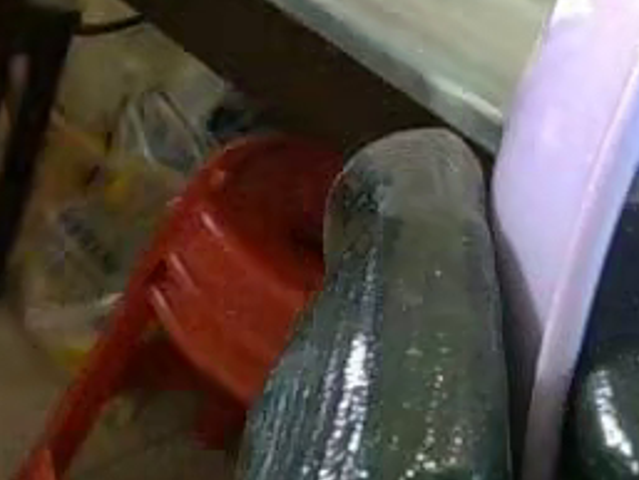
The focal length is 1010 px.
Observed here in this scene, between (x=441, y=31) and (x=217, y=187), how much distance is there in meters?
0.328

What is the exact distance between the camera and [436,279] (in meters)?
0.067

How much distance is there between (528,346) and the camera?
0.067m

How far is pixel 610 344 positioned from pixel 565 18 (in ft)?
0.094

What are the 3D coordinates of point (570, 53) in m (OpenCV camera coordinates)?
(0.019, -0.014, 0.073)

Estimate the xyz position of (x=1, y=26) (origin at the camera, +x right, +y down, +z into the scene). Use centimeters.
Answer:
(-26.6, -18.1, 85.2)

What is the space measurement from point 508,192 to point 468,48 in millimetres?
513

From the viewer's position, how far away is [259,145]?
92.4 centimetres

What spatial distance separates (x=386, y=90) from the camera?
541 mm

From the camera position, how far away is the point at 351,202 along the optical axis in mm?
82

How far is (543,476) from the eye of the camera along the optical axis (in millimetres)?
66

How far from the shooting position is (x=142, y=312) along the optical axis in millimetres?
891

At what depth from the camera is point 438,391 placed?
0.198 ft

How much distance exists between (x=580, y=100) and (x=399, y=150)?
2.1cm

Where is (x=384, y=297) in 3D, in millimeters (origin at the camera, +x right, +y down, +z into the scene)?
(4, 4, 66)

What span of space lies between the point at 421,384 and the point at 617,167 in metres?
0.018

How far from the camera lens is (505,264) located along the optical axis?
2.91 inches

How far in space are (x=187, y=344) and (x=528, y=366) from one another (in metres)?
0.784
